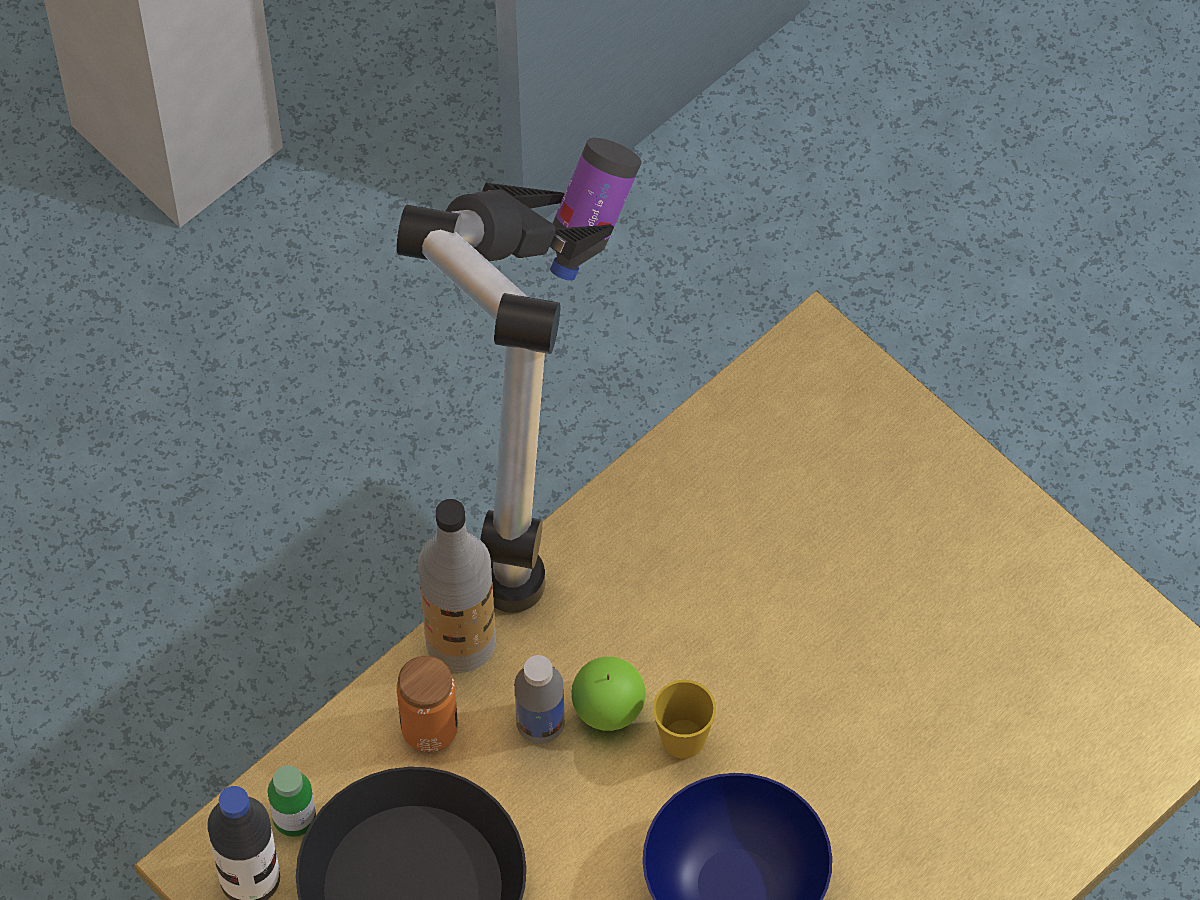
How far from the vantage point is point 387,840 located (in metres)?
4.341

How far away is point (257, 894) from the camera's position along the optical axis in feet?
14.073

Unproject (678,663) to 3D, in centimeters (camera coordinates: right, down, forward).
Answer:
(8.5, 23.0, 444.2)

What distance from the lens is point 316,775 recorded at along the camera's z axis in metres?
4.382

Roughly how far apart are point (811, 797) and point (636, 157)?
0.736 m

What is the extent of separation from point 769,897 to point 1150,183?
1499 millimetres

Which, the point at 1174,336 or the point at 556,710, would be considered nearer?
the point at 556,710

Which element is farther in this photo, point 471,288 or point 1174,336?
point 1174,336

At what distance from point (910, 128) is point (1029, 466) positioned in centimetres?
52.8

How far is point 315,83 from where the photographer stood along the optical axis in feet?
18.113

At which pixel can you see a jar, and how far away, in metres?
(427, 704), 4.289 metres

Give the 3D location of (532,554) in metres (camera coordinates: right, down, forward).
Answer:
(-0.072, 0.111, 4.366)

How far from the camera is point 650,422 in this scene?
5.270 m

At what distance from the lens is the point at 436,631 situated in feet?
14.322

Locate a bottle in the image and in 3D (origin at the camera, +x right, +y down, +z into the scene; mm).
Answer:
[291, 801], at (-321, 365, 4282)

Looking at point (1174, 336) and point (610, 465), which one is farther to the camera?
point (1174, 336)

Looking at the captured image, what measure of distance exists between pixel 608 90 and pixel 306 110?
455 mm

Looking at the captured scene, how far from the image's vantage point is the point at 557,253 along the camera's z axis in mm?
4569

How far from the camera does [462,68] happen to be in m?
5.531
